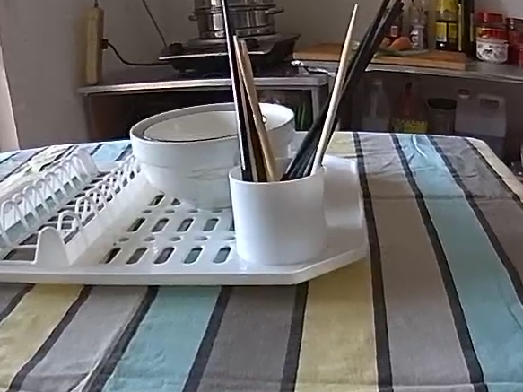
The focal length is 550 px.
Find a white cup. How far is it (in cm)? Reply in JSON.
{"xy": [277, 215], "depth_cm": 36.0}
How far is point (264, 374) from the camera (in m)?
0.29
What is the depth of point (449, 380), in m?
0.27
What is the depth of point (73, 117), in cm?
152.3
